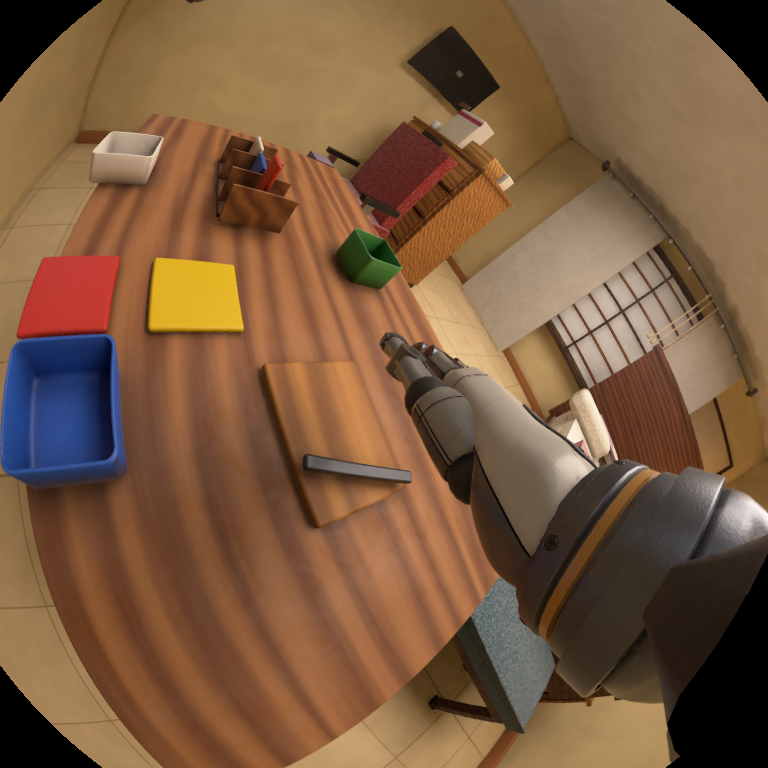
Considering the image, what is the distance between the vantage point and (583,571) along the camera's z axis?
0.04m

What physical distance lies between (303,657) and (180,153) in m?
0.73

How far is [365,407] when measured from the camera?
316mm

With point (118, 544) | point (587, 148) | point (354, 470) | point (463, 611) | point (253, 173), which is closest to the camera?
point (118, 544)

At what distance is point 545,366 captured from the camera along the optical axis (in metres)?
3.37

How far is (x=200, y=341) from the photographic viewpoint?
229 mm

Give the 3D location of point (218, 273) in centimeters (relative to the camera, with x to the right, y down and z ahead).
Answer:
(-18.4, -12.3, 26.6)

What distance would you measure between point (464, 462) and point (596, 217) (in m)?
4.00

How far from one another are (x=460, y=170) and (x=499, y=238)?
2.41 m

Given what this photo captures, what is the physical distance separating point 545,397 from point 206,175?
12.983 feet

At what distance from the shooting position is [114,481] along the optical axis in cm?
13.0

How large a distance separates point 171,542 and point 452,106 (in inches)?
144.83

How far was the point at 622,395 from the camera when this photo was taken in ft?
6.98

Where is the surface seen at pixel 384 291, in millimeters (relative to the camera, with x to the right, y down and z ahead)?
(1, -168, 502)

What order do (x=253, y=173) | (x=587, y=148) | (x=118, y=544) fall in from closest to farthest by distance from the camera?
1. (x=118, y=544)
2. (x=253, y=173)
3. (x=587, y=148)

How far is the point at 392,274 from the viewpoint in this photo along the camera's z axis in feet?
1.50

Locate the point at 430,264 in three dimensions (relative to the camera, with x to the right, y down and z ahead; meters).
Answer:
(0.414, -1.063, 2.381)

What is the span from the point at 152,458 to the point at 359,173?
7.238 feet

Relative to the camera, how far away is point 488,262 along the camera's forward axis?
3779 mm

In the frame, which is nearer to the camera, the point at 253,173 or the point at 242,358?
the point at 242,358

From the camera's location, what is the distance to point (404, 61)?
4.546 ft

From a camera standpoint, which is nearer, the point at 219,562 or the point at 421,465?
the point at 219,562

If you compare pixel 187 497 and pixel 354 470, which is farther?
pixel 354 470
